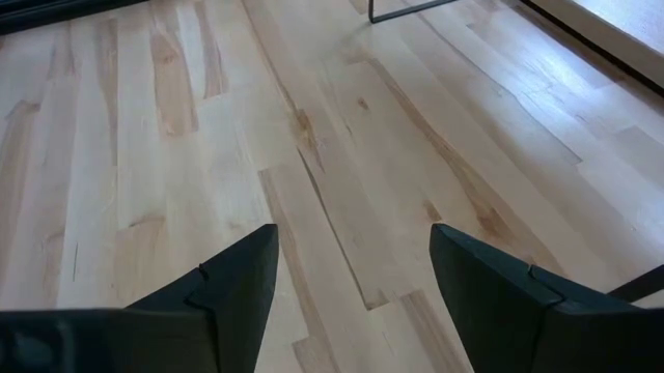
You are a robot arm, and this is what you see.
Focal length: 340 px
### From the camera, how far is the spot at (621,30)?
36.4 cm

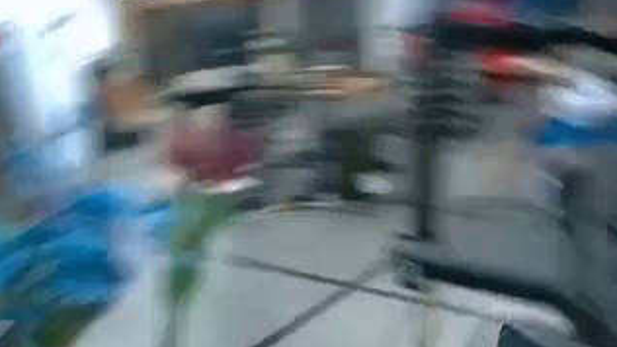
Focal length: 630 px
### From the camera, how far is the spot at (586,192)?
70.3 cm

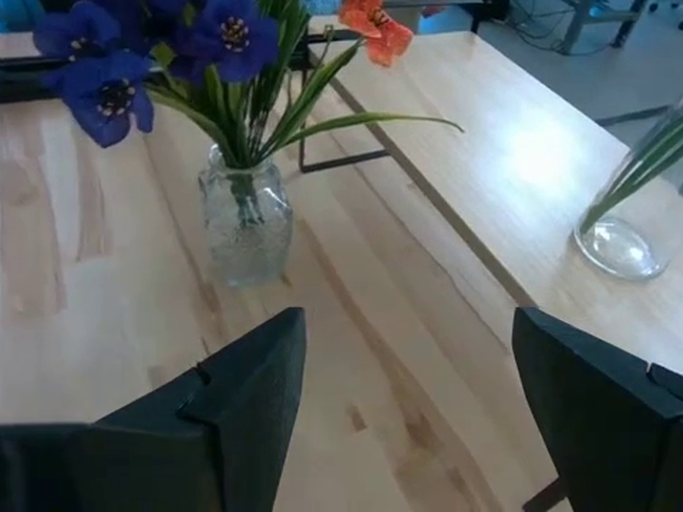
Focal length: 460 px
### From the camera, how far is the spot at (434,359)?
38.4 cm

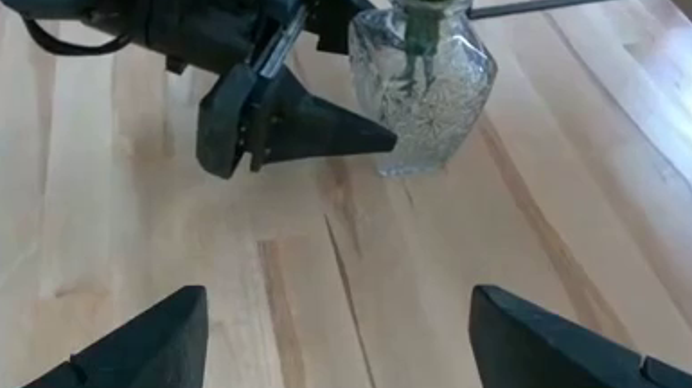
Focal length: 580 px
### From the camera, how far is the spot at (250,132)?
30.0 cm

